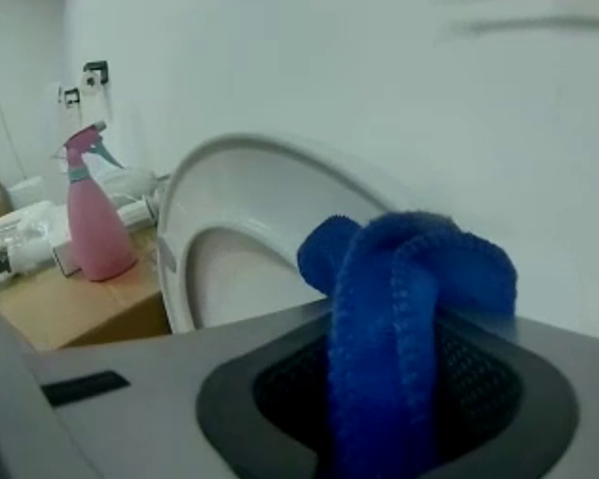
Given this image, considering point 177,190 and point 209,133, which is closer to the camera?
point 177,190

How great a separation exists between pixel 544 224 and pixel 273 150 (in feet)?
1.082

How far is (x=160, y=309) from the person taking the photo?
0.368m

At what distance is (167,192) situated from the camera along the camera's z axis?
0.259 m

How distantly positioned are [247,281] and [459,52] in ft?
1.062

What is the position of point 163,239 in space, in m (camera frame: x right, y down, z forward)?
(-0.131, 0.004, 0.290)

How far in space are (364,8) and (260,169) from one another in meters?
0.320

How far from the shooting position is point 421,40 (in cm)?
27.0

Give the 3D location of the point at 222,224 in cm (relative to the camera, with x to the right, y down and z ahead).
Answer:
(-4.9, -0.9, 19.3)

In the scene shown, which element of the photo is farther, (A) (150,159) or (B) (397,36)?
(A) (150,159)

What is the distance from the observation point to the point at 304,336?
0.090 meters

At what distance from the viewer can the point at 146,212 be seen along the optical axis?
1.884ft

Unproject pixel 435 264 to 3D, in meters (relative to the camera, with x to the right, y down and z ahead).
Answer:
(0.044, 0.010, 0.091)

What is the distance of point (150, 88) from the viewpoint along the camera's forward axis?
0.854m

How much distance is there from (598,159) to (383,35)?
31.5cm

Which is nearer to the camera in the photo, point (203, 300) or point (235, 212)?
point (235, 212)

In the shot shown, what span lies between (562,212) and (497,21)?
246 millimetres

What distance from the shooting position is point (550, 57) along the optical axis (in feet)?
0.590

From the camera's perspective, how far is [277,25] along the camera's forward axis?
0.414 metres

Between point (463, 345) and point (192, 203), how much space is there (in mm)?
207

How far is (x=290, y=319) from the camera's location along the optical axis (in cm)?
10.2

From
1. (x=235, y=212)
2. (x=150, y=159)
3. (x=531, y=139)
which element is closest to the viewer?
(x=235, y=212)

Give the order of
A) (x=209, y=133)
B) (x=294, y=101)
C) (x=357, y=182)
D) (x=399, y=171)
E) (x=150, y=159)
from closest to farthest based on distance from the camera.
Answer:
(x=357, y=182) → (x=399, y=171) → (x=294, y=101) → (x=209, y=133) → (x=150, y=159)
